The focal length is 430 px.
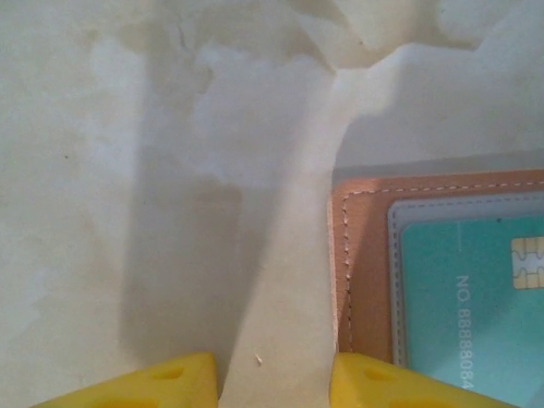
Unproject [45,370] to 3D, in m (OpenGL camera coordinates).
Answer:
(-0.047, -0.035, -0.088)

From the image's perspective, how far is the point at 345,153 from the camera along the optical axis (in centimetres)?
9.6

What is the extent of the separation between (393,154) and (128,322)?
0.07 metres

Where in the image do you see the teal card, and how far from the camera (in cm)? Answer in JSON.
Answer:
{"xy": [519, 300], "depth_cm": 9.5}

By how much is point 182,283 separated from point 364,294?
40 mm

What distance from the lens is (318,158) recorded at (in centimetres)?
9.5

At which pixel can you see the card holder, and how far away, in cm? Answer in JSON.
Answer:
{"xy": [361, 267], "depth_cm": 9.5}

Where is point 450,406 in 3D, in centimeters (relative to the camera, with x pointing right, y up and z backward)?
(2.9, -3.3, -6.8)

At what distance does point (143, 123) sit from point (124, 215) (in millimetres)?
20

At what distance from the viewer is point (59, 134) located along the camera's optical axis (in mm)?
88

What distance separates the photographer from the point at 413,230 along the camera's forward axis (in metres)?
0.10

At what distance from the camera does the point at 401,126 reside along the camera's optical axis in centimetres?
9.8

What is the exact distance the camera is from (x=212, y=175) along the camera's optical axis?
0.303 feet

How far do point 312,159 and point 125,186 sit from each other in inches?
1.59

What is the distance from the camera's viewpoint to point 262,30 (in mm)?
94

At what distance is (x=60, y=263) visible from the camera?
0.290 ft
